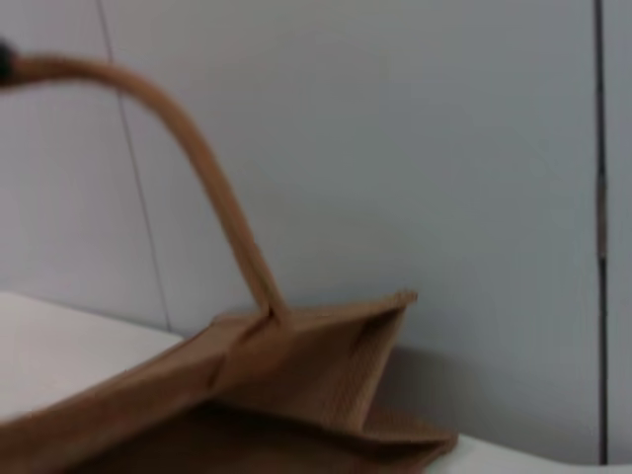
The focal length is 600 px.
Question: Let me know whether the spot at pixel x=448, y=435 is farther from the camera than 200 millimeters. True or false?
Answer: true

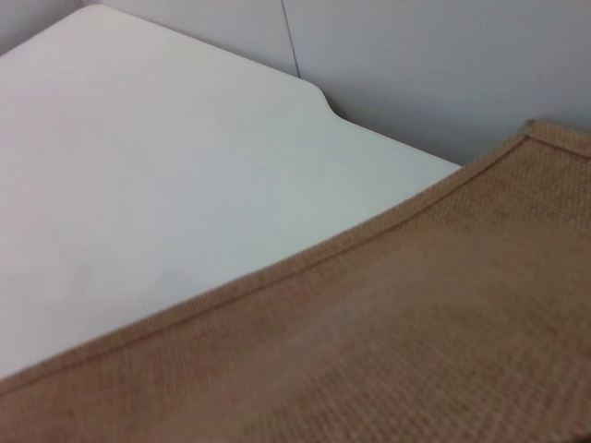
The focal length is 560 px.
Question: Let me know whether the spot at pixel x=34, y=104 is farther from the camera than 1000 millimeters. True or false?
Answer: false

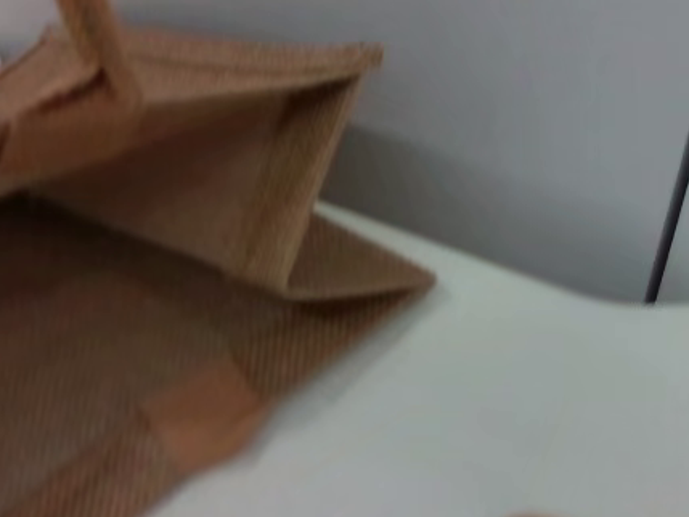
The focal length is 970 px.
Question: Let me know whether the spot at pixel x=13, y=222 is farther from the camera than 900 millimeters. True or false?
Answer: false

